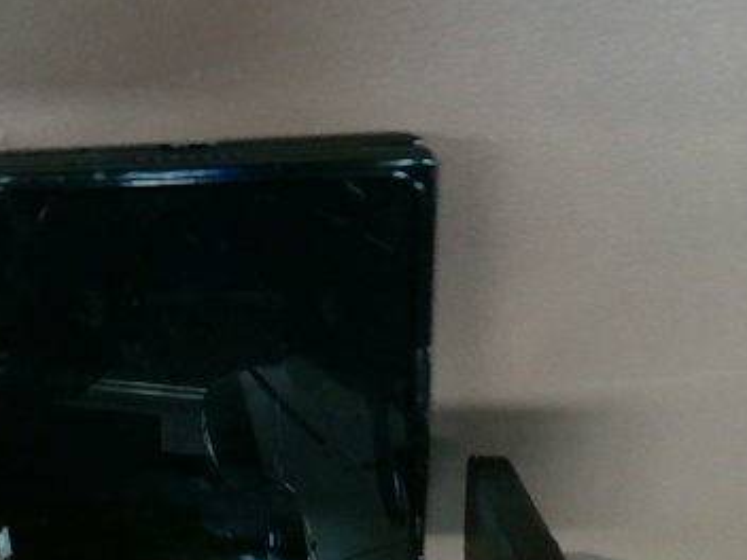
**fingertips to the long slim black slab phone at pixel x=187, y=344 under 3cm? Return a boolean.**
false

